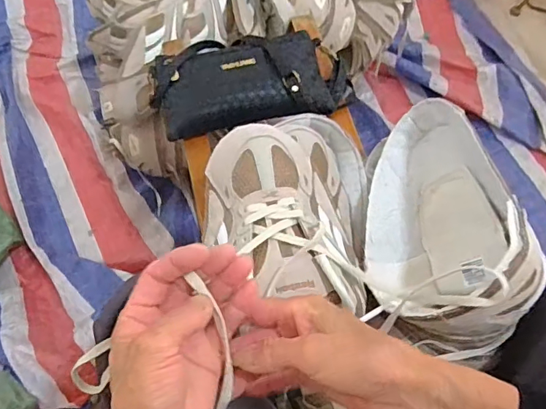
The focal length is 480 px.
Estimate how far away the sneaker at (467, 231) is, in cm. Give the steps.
Edge pixels: (448, 102), (450, 361)
Physical size across the view ≈ 24.8 cm
Size in pixels = √((450 − 448)² + (361 − 102)²) = 259 px
Distance = focal length × physical size / size in pixels = 480 × 24.8 / 259 = 46.0 cm
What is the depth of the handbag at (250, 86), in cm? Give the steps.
Edge pixels: (150, 101), (344, 67)
Physical size across the view ≈ 25.3 cm
Size in pixels = √((344 − 150)² + (101 − 67)²) = 197 px
Distance = focal length × physical size / size in pixels = 480 × 25.3 / 197 = 61.6 cm
